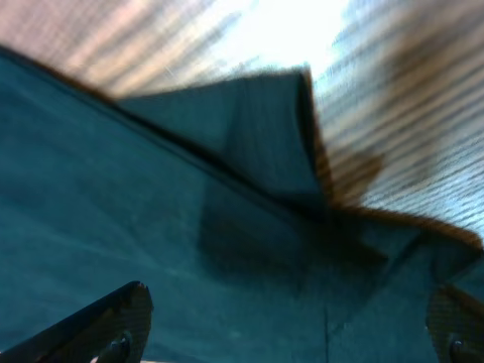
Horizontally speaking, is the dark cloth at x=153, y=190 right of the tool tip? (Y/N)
N
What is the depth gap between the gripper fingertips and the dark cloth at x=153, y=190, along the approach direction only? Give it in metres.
0.054
